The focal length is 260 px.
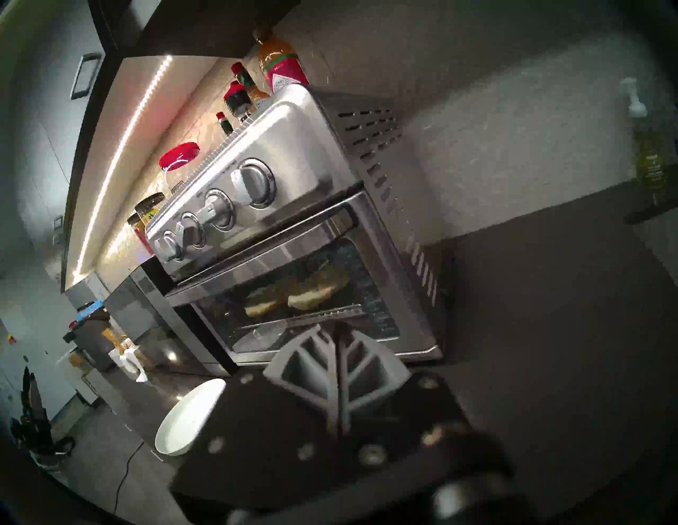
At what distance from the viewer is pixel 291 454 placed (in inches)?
2.00

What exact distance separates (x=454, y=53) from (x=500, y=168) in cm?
23.5

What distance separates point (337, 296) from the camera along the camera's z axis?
33.2cm

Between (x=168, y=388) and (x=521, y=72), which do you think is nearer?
(x=521, y=72)

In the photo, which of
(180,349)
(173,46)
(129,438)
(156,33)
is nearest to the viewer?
(156,33)

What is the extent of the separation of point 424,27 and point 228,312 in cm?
63.8

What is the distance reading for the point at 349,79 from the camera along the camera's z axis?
0.50 metres

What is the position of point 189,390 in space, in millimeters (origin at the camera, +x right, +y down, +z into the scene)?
(-361, 331, 584)

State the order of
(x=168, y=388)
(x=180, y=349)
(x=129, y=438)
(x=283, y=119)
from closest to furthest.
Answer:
(x=283, y=119) < (x=180, y=349) < (x=168, y=388) < (x=129, y=438)

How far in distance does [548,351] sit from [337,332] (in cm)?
27.7

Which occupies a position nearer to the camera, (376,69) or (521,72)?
(521,72)

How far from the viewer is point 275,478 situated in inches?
1.77

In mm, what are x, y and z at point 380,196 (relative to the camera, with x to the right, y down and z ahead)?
(45, -60, 253)

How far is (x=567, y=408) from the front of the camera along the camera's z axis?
182mm

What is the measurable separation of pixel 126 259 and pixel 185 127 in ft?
3.62

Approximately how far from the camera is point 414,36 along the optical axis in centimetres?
42.1

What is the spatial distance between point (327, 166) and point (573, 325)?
31.8cm

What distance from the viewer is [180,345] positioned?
55.9 cm

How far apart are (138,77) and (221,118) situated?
0.19m

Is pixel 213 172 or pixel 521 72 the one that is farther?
pixel 521 72

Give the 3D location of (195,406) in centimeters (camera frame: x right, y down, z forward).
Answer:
(-29.6, 31.8, 49.5)

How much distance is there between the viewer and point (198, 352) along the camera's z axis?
525 mm

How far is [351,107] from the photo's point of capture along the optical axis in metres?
0.26
